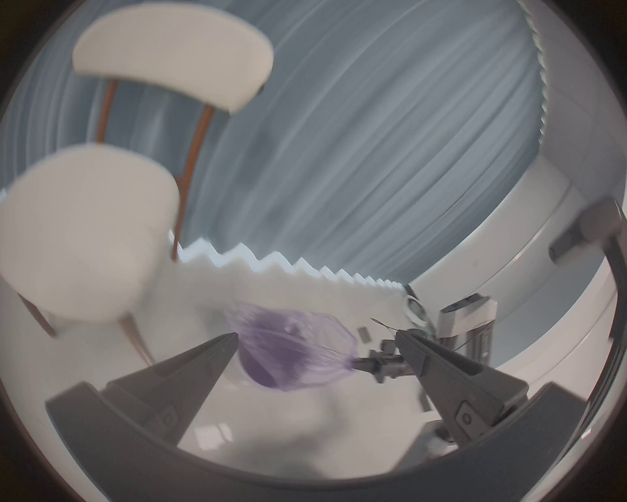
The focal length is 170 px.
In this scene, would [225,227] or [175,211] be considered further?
[225,227]

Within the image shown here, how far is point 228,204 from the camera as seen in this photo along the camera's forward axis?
1.962ft

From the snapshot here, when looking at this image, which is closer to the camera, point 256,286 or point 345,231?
point 256,286

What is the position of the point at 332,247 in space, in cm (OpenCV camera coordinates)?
(11.7, -2.3, 101.7)

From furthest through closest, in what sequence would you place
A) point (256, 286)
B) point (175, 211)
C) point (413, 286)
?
1. point (413, 286)
2. point (256, 286)
3. point (175, 211)

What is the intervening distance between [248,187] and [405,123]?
0.66 metres

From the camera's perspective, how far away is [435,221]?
43.22 inches

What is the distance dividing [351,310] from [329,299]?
0.667 ft

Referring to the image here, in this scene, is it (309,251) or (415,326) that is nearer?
(309,251)

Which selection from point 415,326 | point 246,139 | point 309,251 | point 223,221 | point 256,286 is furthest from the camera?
point 415,326

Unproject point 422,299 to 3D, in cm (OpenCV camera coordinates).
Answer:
(143.1, 62.5, 193.0)

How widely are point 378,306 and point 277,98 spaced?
5.070 ft

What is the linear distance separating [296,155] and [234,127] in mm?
231

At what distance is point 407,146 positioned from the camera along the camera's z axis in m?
0.60

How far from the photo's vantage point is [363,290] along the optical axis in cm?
142.2

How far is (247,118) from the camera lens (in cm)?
38.8

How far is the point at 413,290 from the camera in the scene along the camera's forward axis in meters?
2.05

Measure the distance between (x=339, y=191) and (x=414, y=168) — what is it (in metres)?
0.40

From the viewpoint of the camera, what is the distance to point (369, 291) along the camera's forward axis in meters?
1.47

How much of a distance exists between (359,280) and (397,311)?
0.61 meters

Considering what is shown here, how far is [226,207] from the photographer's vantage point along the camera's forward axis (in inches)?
23.87

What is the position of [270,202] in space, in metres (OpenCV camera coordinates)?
(-0.177, -0.204, 0.675)

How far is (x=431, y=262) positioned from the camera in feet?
5.87
